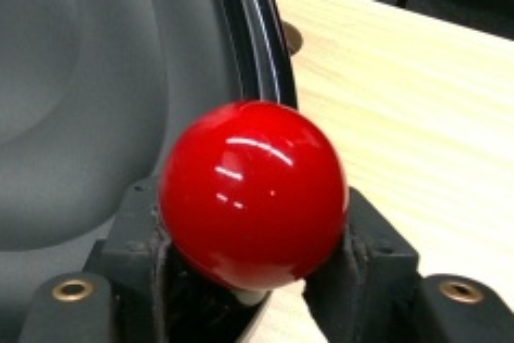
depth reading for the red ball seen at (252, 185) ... 7.7 centimetres
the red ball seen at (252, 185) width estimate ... 3.3 centimetres
